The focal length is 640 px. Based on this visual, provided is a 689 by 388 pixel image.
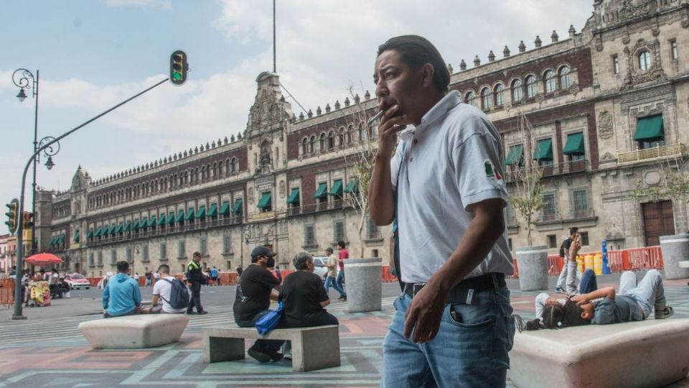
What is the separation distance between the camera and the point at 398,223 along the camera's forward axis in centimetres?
236

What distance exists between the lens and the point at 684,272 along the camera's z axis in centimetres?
1506

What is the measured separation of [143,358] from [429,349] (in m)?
6.26

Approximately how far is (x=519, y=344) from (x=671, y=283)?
38.6 ft

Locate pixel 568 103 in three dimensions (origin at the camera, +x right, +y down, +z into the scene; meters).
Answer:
(11.17, -4.54, 32.19)

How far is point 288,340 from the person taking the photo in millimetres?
6551

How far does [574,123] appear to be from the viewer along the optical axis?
32031mm

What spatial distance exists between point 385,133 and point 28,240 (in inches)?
795

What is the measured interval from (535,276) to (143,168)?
57.2 metres

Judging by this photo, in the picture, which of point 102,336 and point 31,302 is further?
point 31,302

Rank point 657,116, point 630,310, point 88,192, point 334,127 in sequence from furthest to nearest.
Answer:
point 88,192 > point 334,127 > point 657,116 > point 630,310

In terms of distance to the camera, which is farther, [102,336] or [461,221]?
[102,336]

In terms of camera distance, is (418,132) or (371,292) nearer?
(418,132)

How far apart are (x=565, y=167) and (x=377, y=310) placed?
22663 millimetres

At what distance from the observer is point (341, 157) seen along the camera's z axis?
4353 centimetres

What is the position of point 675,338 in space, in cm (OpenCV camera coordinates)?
(216, 94, 419)

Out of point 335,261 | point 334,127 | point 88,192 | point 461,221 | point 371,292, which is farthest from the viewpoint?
point 88,192

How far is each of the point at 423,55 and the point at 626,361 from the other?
2.69 metres

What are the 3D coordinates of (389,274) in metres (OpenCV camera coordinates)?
(1.95, 3.51, 28.02)

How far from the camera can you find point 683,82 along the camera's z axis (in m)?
28.4

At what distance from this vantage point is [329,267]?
17328 millimetres

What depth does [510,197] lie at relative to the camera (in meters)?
31.4

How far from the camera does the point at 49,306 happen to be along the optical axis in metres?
22.7
